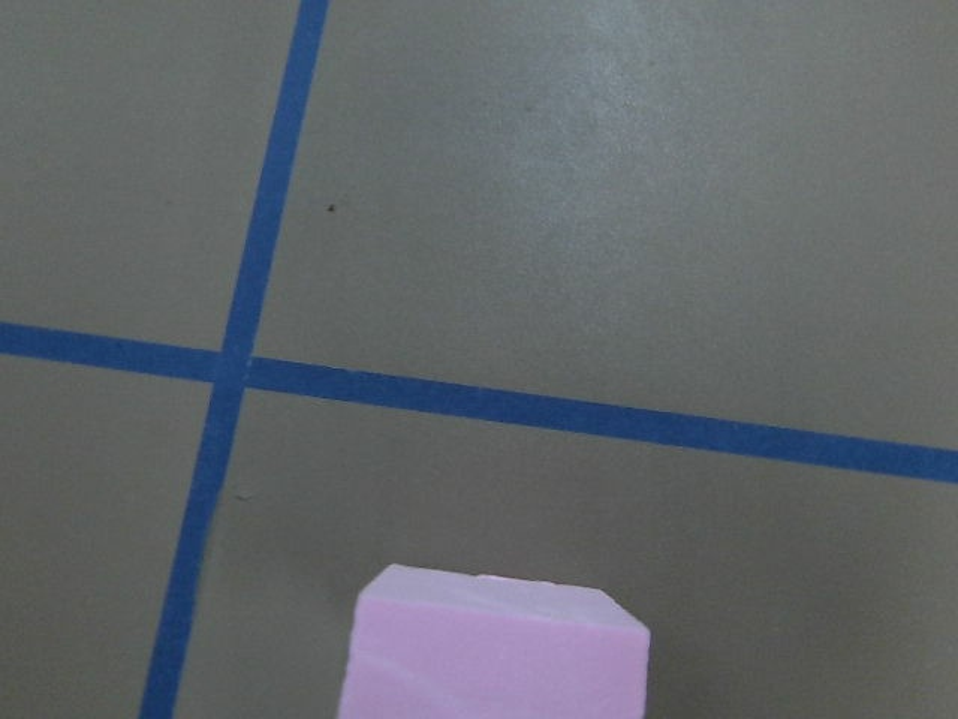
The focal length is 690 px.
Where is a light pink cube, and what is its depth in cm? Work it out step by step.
Pixel: (446, 644)
Endpoints: (352, 641), (648, 641)
Size in pixels = 648 - 352 = 296 px
Physical size ≈ 6.2 cm
Depth = focal length · physical size / size in pixels = 690 · 6.2 / 296 = 14.5 cm
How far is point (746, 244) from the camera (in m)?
0.223
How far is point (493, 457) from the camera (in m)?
0.212
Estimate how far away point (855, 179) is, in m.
0.227
